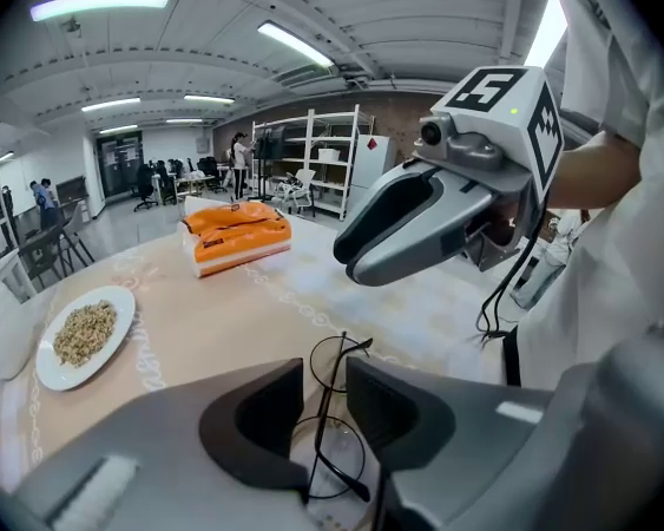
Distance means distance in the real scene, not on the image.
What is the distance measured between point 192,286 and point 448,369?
313mm

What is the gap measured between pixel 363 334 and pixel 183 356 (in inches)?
6.87

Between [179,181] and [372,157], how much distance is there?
319.9 cm

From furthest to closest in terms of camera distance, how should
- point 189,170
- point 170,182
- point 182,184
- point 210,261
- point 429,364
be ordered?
point 189,170, point 170,182, point 182,184, point 210,261, point 429,364

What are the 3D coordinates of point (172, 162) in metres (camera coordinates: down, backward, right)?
(-2.938, -3.432, -4.347)

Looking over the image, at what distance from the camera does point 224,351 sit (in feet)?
0.433

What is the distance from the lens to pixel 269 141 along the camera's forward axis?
10.654ft

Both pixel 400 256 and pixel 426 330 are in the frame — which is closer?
pixel 400 256

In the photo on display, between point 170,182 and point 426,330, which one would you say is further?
point 170,182

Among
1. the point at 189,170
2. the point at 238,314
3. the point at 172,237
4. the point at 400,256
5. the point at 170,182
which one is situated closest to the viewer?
the point at 400,256

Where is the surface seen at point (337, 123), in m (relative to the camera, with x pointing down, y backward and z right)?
(-2.866, -3.038, 0.153)

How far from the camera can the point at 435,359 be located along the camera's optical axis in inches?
6.08

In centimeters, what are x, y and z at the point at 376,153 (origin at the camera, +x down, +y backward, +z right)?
(-179.0, -256.2, 73.3)

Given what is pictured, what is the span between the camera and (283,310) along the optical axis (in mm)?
187

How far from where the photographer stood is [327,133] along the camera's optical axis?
3.243 metres

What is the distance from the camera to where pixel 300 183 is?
8.616ft

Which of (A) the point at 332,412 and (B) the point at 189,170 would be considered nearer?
(A) the point at 332,412

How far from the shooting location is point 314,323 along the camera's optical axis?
0.585 feet

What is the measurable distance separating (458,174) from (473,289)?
0.272 meters

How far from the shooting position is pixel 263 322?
0.168 m

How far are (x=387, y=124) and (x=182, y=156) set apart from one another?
5.476 meters

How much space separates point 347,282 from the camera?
0.818 ft

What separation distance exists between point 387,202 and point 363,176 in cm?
306.2
